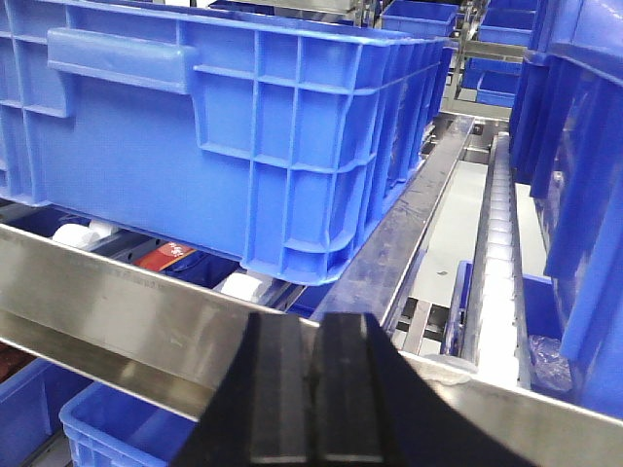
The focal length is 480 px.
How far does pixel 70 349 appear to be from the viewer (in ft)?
1.05

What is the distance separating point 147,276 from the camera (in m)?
0.28

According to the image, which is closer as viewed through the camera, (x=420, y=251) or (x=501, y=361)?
(x=501, y=361)

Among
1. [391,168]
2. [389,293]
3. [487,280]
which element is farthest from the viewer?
[391,168]

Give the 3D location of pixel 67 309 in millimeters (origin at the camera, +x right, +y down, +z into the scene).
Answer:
(-154, 58, 311)

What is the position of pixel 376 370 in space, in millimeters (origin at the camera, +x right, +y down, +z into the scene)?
(12, 27, 88)

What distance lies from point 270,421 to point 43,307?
0.30 m

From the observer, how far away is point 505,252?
0.42 m

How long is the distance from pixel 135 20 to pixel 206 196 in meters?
0.12

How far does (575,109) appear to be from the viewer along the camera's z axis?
1.315ft

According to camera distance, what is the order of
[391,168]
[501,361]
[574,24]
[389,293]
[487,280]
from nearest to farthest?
[501,361]
[389,293]
[487,280]
[391,168]
[574,24]

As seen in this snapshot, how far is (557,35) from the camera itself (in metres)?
0.66

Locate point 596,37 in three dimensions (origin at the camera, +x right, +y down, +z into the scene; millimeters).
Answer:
(343, -218, 587)

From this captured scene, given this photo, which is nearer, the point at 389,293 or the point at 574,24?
the point at 389,293

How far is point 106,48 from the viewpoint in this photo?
0.31m

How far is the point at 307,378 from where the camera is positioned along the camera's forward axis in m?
0.09

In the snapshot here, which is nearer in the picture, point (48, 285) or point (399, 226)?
point (48, 285)

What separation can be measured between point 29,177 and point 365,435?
39.3cm

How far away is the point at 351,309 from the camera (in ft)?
0.94

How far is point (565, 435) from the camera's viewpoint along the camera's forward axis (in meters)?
0.22

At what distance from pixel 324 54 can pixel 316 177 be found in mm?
75

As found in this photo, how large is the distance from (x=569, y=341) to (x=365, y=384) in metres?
0.23

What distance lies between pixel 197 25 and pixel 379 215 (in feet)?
0.70
